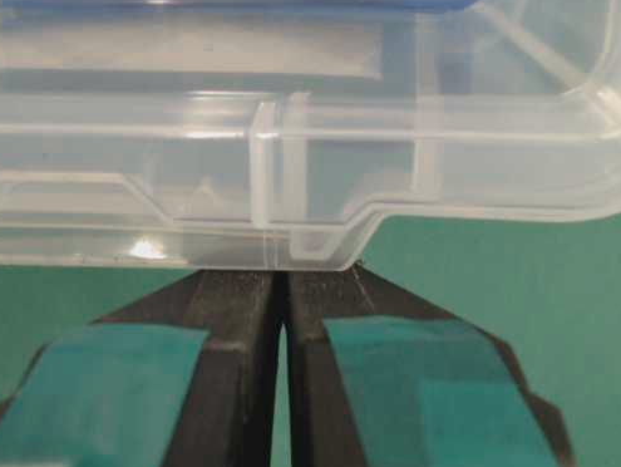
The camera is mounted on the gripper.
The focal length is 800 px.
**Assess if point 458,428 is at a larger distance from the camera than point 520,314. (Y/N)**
N.

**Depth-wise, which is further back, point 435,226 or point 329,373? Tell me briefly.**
It would be point 435,226.

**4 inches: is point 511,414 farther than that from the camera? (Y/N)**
N.

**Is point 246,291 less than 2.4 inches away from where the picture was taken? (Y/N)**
N.

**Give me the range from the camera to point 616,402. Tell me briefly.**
I'd say 12.4 inches.

